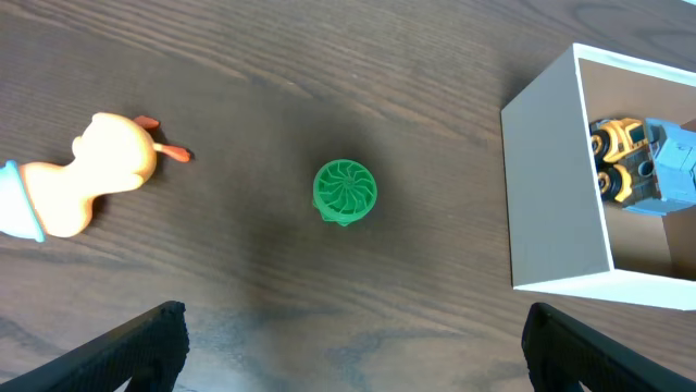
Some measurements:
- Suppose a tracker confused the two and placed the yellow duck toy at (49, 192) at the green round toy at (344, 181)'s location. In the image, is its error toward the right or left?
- right
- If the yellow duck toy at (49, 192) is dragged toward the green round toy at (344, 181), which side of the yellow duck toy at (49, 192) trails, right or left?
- left
